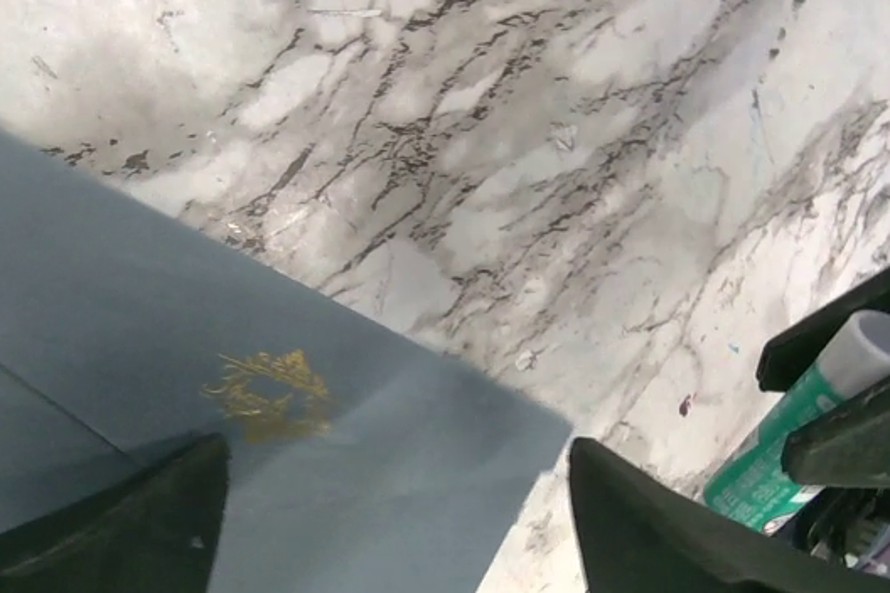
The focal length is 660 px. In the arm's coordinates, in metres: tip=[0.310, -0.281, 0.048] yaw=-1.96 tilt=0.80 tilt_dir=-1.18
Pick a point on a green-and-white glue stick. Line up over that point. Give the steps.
Green-and-white glue stick: at (877, 344)
Where the gripper would land: (334, 410)
Offset right in the picture ≈ 0.068 m
Offset up in the picture ≈ 0.030 m
Picture right, in the arm's axes = (cos(yaw), sin(yaw)) = (cos(-1.96), sin(-1.96)) = (-0.379, -0.925)
Picture up, in the arm's axes = (-sin(yaw), cos(yaw)) = (0.925, -0.379)
Move = offset right × picture right + offset up × picture up = 0.068 × (-0.379, -0.925) + 0.030 × (0.925, -0.379) = (0.002, -0.074) m
Goal = tip + move = (0.310, -0.281) + (0.002, -0.074) = (0.312, -0.355) m
Distance to move = √(0.002² + (-0.074)²) = 0.074 m
Lined up before the move (within 0.02 m)? 0.074 ≥ 0.02, so no
